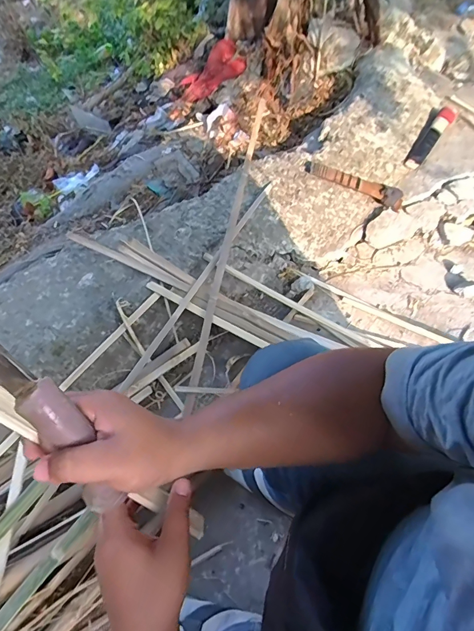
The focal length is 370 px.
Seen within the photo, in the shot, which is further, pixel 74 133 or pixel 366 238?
pixel 74 133

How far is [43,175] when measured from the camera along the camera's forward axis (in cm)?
190.6

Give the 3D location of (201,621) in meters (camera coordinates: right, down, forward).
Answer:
(-0.062, 0.530, 0.647)

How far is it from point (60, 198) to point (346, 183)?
51.39 inches

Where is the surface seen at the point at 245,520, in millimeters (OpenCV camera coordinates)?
(19, 433, 789)

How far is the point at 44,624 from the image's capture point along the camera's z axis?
0.684m

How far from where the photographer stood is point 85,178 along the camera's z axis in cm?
181.0

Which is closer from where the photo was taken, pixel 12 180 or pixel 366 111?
pixel 366 111

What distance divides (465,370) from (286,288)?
0.830 meters

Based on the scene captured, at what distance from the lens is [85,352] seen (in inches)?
35.58

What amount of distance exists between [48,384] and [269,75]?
6.939 feet

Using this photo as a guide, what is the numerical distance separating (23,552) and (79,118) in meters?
2.432

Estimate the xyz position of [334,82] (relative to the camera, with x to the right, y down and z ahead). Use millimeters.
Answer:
(476, -1140, 1825)

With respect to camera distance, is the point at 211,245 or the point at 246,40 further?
the point at 246,40

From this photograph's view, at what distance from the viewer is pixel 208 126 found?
166.9 centimetres

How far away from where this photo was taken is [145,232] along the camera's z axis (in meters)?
1.081

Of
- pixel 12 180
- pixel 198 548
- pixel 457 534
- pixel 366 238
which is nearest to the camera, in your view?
pixel 457 534

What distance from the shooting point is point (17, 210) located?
5.640 feet

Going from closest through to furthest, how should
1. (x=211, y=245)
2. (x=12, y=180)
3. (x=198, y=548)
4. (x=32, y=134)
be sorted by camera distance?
(x=198, y=548)
(x=211, y=245)
(x=12, y=180)
(x=32, y=134)

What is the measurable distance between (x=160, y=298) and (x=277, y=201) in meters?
0.492

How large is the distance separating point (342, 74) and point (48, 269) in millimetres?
1686

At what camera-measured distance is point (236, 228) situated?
1085 millimetres

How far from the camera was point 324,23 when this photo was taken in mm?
1861
